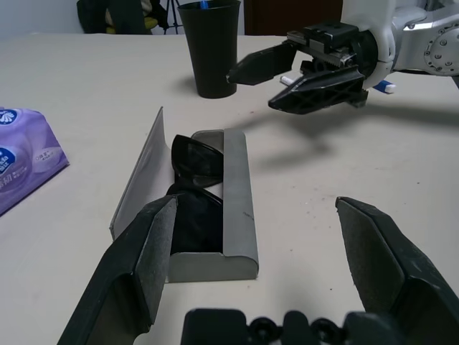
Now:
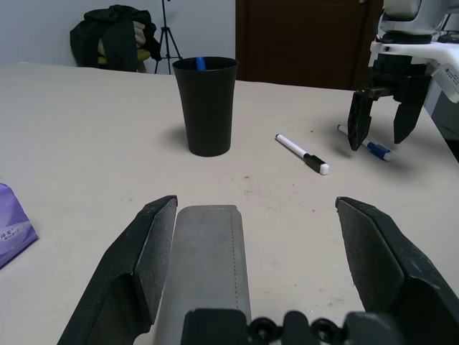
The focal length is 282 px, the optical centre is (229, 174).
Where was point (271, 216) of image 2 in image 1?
[273, 140]
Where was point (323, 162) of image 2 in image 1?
hidden
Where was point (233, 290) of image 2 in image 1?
[236, 182]
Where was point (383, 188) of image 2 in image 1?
[381, 115]
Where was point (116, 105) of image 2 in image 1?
[127, 63]
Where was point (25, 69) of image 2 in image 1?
[38, 39]
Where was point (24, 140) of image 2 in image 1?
[46, 95]
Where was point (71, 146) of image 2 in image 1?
[89, 97]
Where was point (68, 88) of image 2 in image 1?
[81, 52]
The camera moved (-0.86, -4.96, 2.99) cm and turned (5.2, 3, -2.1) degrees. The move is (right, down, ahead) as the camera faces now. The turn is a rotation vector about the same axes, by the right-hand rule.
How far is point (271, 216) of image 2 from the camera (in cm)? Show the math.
In image 1: (273, 140)
Lens distortion: small
Corrected for the turn = (273, 140) rotated by (-5.2, -3, 2.1) degrees = (258, 167)
Disparity in y = 167 − 216 = -49 px
Pixels from centre = 167 − 174 = -7 px
Depth = (focal length × move down − pixels from centre × move ahead) / disparity = (282 × (-4.96) − (-7) × 2.99) / (-49) = (-1398.72 − (-20.93)) / (-49) = -1377.79 / (-49) = 28.1 cm
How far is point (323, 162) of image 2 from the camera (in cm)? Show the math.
In image 1: hidden, so can't triangulate
Estimated depth ≈ 34.0 cm
